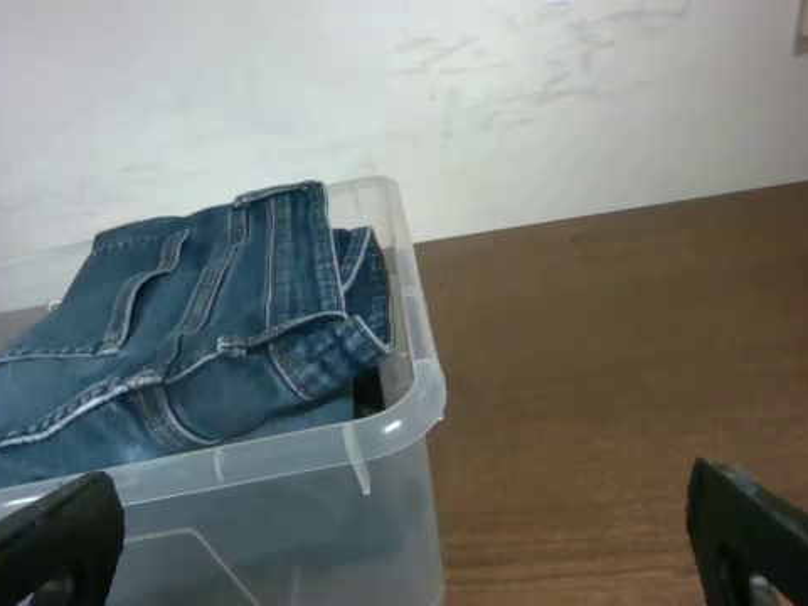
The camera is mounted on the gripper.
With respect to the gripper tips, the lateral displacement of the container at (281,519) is four centimetres to the left.
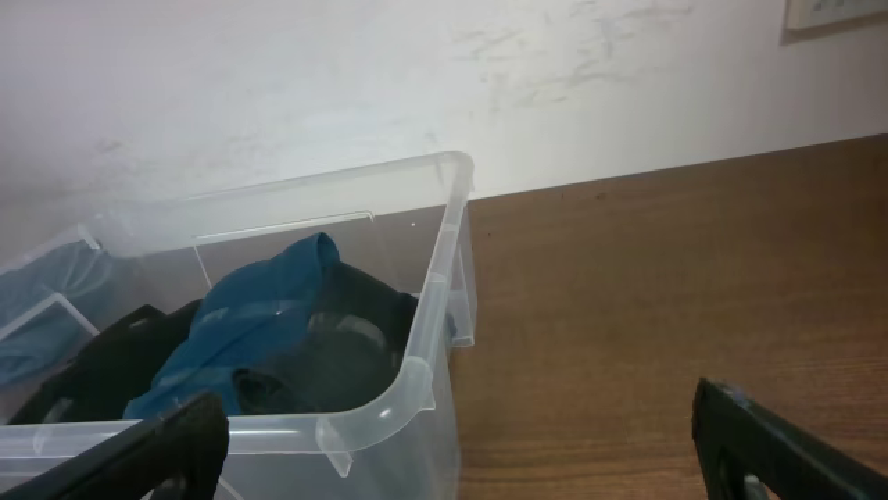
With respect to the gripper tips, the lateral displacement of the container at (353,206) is eight centimetres to the left.
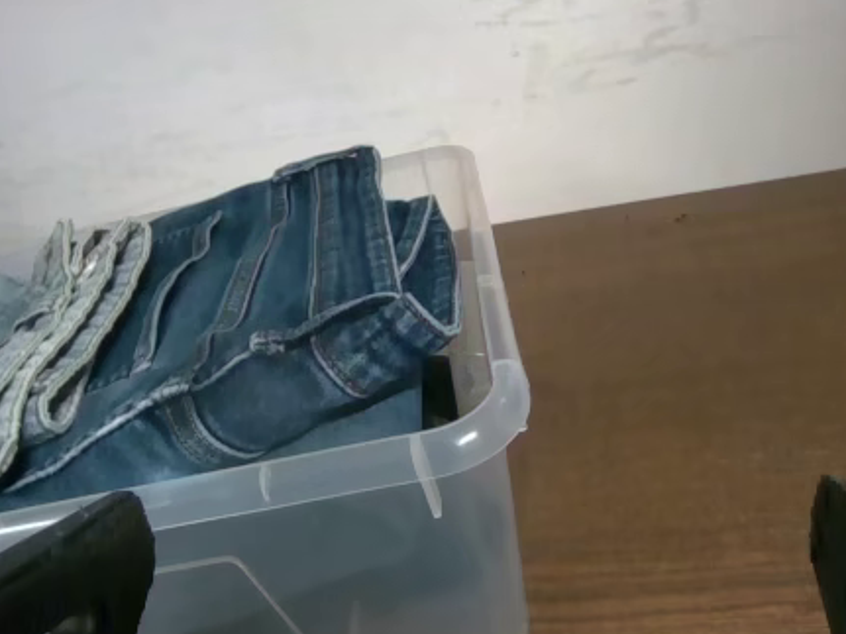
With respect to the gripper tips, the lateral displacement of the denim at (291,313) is seven centimetres to the left.
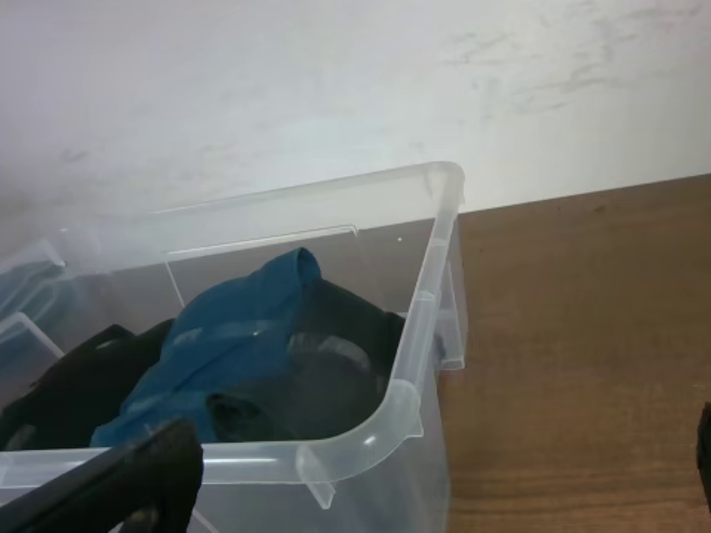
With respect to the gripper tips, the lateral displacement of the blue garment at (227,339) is fourteen centimetres to the left.
